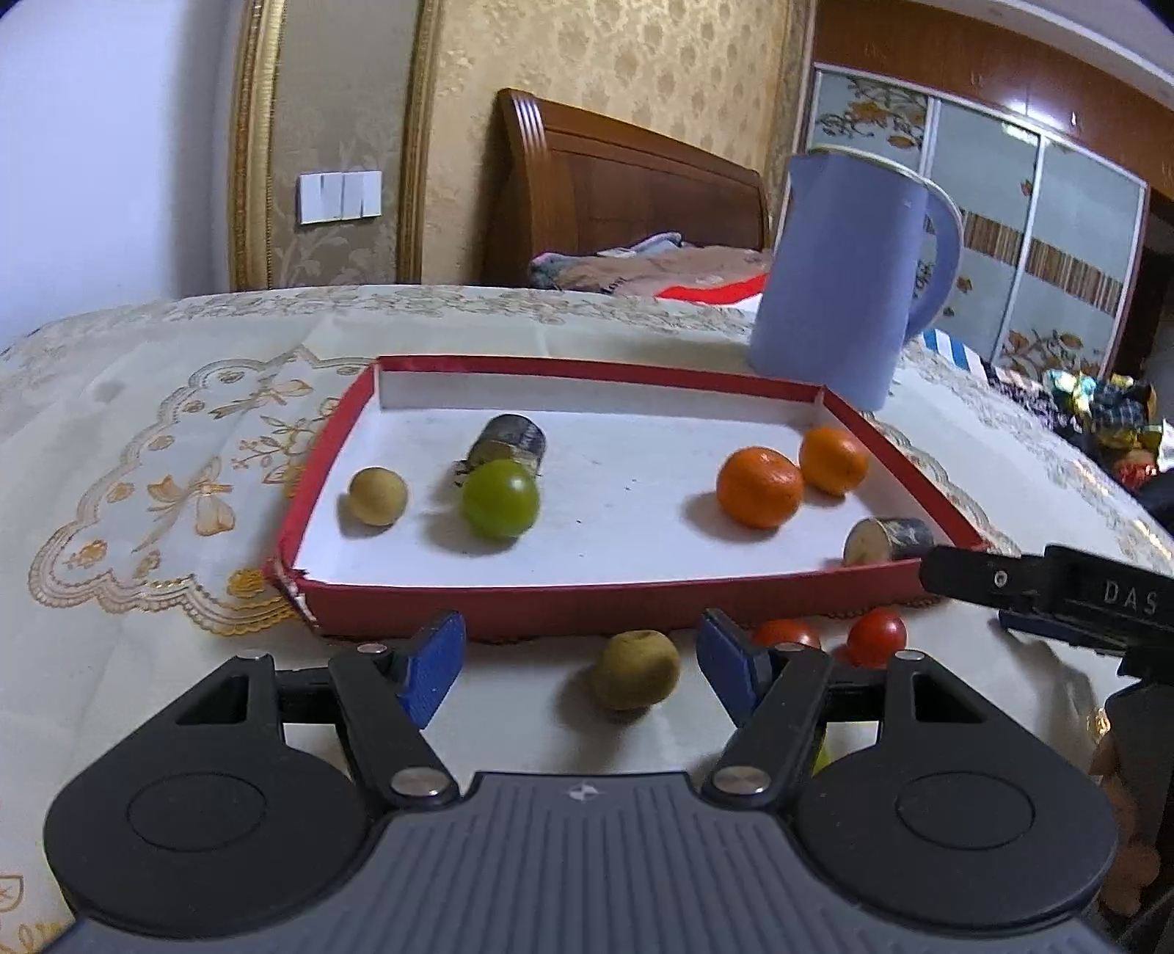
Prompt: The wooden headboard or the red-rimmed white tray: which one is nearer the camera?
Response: red-rimmed white tray

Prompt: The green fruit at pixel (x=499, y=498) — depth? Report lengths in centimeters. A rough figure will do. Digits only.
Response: 23

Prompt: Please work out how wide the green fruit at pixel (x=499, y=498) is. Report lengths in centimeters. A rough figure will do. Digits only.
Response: 3

